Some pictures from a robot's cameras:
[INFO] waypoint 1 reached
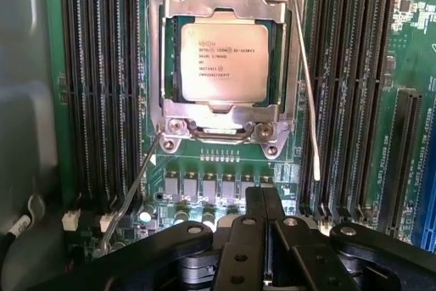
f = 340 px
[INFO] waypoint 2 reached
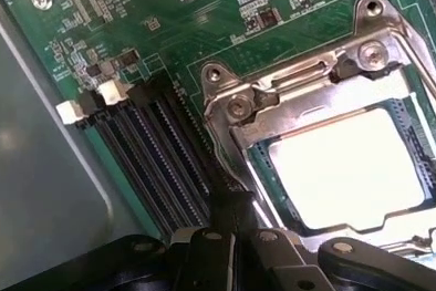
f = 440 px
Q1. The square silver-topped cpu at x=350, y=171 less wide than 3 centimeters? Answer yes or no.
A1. No

